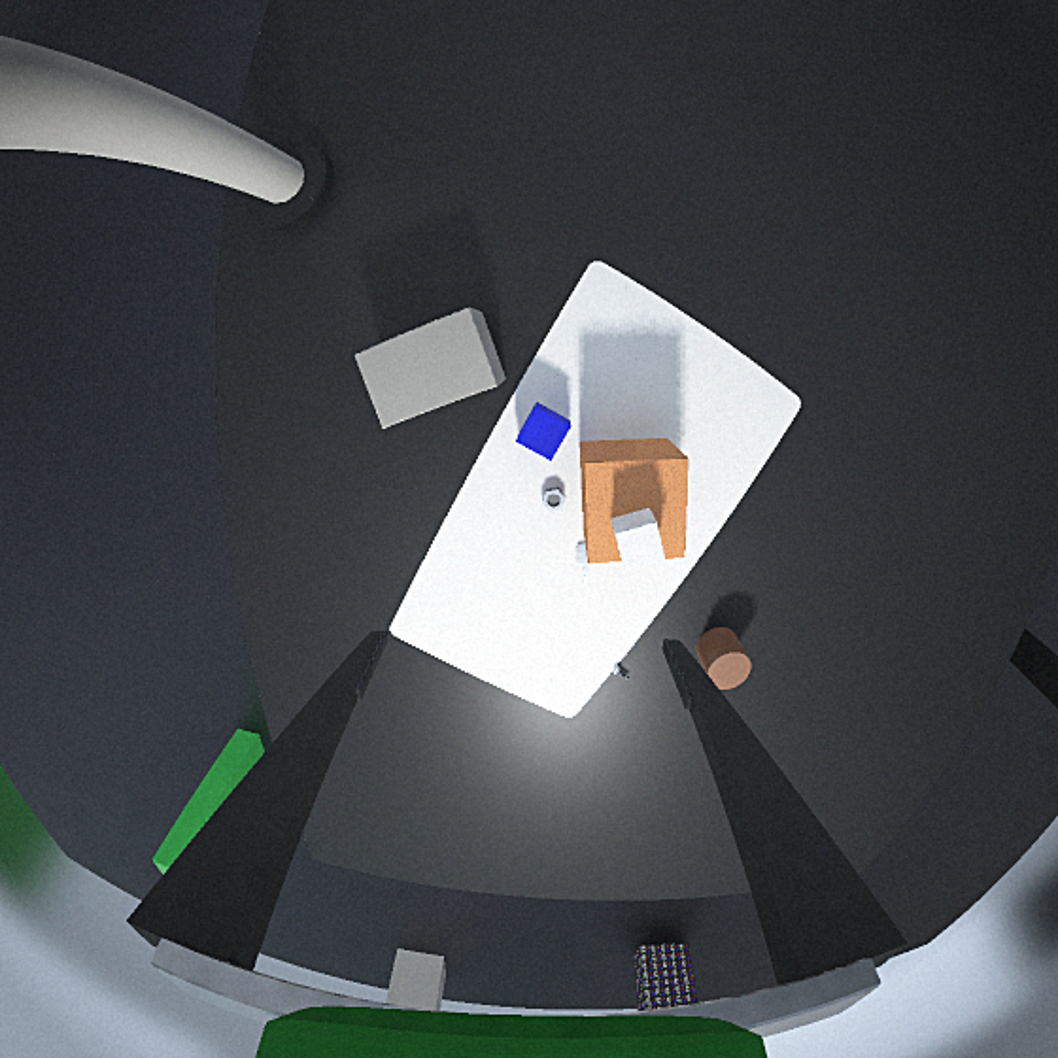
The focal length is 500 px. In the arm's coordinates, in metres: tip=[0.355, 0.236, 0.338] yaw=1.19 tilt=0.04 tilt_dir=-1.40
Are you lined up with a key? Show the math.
Key: pixel (582, 560)
Going straight down, the gripper lands at: (543, 443)
Gap right in the image ≈ 0.043 m
Gap up in the image ≈ -0.120 m
Image right, in the arm's axes = (cos(yaw), sin(yaw)) = (cos(1.19), sin(1.19)) = (0.372, 0.928)
Image up, in the arm's axes = (-sin(yaw), cos(yaw)) = (-0.928, 0.372)
Move = gap right × image right + gap up × image up = 0.043 × (0.372, 0.928) + (-0.120) × (-0.928, 0.372) = (0.127, -0.005) m
New position = tip + move = (0.355, 0.236) + (0.127, -0.005) = (0.482, 0.231) m
Distance to move = √(0.127² + (-0.005)²) = 0.127 m
Lined up (within 0.02 m)? 0.127 ≥ 0.02, so no
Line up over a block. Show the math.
Block: pixel (543, 431)
Going straight down, the gripper lands at: (543, 443)
Gap right in the image ≈ -0.001 m
Gap up in the image ≈ 0.009 m
Image right, in the arm's axes = (cos(yaw), sin(yaw)) = (cos(1.19), sin(1.19)) = (0.372, 0.928)
Image up, in the arm's axes = (-sin(yaw), cos(yaw)) = (-0.928, 0.372)
Move = gap right × image right + gap up × image up = -0.001 × (0.372, 0.928) + 0.009 × (-0.928, 0.372) = (-0.009, 0.002) m
New position = tip + move = (0.355, 0.236) + (-0.009, 0.002) = (0.346, 0.238) m
Distance to move = √((-0.009)² + 0.002²) = 0.009 m
Lined up already (within 0.02 m)? 0.009 < 0.02, so yes
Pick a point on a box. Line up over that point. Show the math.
Box: pixel (630, 490)
Going straight down, the gripper lands at: (543, 443)
Gap right in the image ≈ 0.069 m
Gap up in the image ≈ -0.024 m
Image right, in the arm's axes = (cos(yaw), sin(yaw)) = (cos(1.19), sin(1.19)) = (0.372, 0.928)
Image up, in the arm's axes = (-sin(yaw), cos(yaw)) = (-0.928, 0.372)
Move = gap right × image right + gap up × image up = 0.069 × (0.372, 0.928) + (-0.024) × (-0.928, 0.372) = (0.048, 0.055) m
New position = tip + move = (0.355, 0.236) + (0.048, 0.055) = (0.403, 0.291) m
Distance to move = √(0.048² + 0.055²) = 0.073 m
Lined up already (within 0.02 m)? 0.073 ≥ 0.02, so no
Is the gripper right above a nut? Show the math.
Nut: pixel (550, 505)
Going straight down, the gripper lands at: (543, 443)
Gap right in the image ≈ 0.009 m
Gap up in the image ≈ -0.063 m
Image right, in the arm's axes = (cos(yaw), sin(yaw)) = (cos(1.19), sin(1.19)) = (0.372, 0.928)
Image up, in the arm's axes = (-sin(yaw), cos(yaw)) = (-0.928, 0.372)
Move = gap right × image right + gap up × image up = 0.009 × (0.372, 0.928) + (-0.063) × (-0.928, 0.372) = (0.062, -0.015) m
New position = tip + move = (0.355, 0.236) + (0.062, -0.015) = (0.417, 0.221) m
Distance to move = √(0.062² + (-0.015)²) = 0.064 m
Lined up (within 0.02 m)? 0.064 ≥ 0.02, so no
